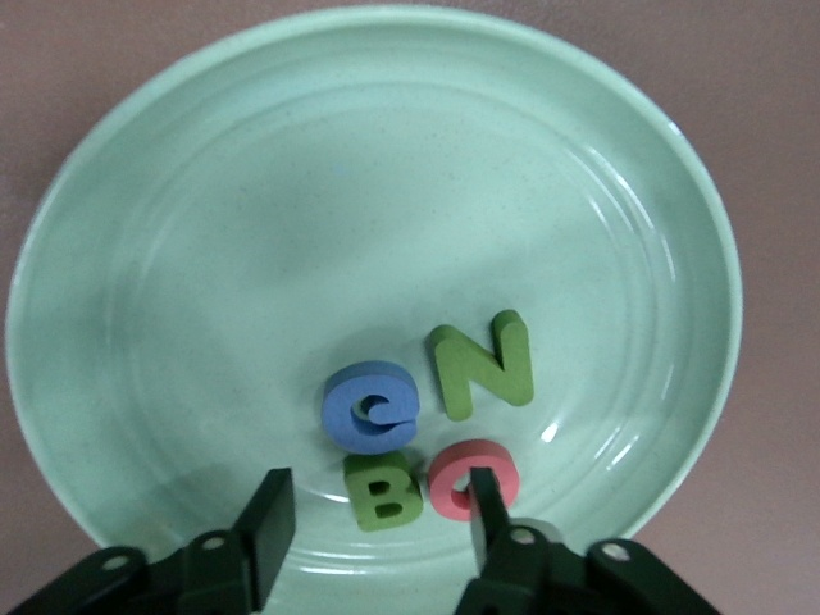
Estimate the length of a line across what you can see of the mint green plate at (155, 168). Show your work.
Physical size ≈ 18.6 cm
Edge pixels: (8, 310), (742, 310)
Size in the image = 742 - 8 = 734 px
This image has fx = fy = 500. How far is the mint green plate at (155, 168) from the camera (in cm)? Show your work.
Distance = focal length · physical size / size in the image = 500 · 18.6 / 734 = 12.7 cm
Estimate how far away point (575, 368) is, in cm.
16.6
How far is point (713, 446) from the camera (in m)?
0.20
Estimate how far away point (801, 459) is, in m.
0.20
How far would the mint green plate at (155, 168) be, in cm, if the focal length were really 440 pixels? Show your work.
Distance = focal length · physical size / size in the image = 440 · 18.6 / 734 = 11.1 cm
